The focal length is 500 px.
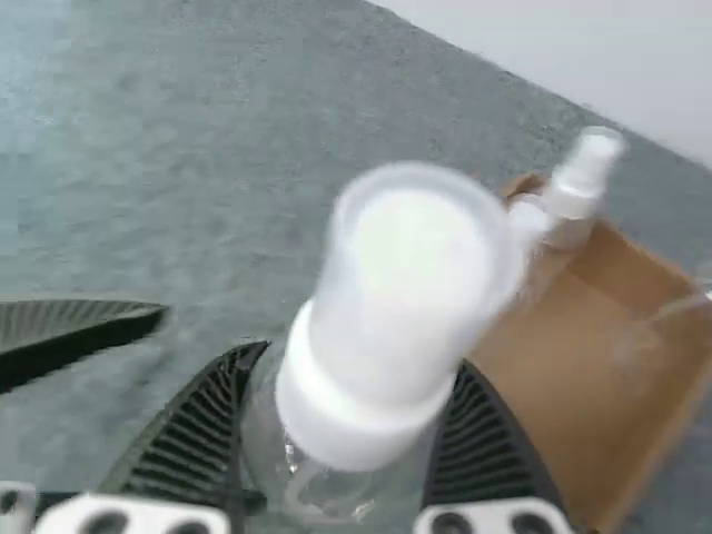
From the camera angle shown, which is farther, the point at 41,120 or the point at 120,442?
the point at 41,120

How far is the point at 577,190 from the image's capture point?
0.964 feet

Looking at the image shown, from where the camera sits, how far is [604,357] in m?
0.367

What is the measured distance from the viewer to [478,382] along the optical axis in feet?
0.362

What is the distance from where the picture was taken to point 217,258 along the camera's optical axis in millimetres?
350

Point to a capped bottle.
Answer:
(389, 313)

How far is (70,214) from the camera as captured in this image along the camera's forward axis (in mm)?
366

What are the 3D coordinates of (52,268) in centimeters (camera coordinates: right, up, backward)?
(-21.4, 0.0, -34.5)

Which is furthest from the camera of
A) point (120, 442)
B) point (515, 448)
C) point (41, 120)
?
point (41, 120)

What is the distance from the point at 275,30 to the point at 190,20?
0.269ft

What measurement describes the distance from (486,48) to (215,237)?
37.7 cm

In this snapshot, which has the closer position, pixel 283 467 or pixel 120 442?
pixel 283 467

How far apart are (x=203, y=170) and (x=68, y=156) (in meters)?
0.106

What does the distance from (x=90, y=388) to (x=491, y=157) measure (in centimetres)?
35.5

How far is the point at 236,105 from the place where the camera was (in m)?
0.425

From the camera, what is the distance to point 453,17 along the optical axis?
1.804 ft

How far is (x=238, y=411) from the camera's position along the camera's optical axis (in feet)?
0.344

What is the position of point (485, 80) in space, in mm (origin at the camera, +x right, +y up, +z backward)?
(117, 183, -490)
